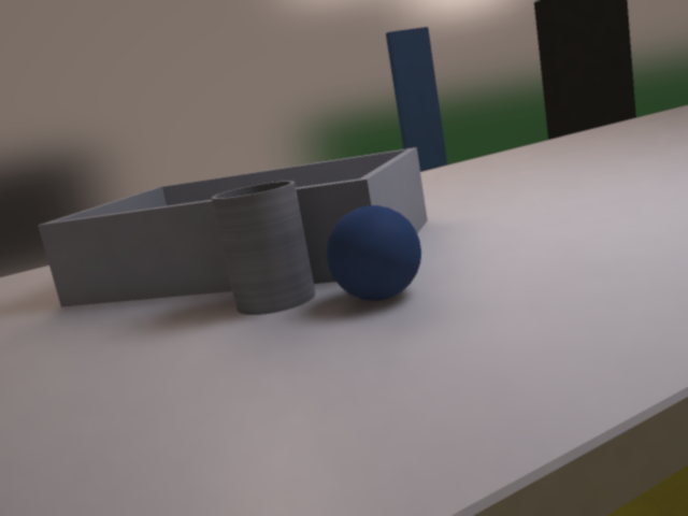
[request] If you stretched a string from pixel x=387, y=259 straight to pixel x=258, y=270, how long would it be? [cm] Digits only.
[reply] 8.5
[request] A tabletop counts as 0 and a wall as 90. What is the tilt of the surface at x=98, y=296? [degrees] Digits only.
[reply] 90
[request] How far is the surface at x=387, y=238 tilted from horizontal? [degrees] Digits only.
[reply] 64
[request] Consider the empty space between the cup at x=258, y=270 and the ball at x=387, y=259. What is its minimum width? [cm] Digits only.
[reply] 2.1
